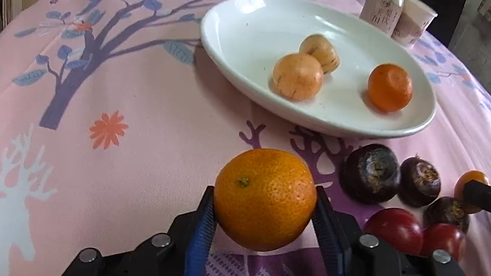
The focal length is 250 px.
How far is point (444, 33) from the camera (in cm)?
114.2
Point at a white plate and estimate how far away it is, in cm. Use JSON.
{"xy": [246, 32], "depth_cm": 27.4}
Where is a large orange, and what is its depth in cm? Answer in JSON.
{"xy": [264, 193], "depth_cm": 9.7}
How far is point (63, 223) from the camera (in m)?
0.11
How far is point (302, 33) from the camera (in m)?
0.31
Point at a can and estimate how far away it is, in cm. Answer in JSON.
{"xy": [385, 2], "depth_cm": 32.9}
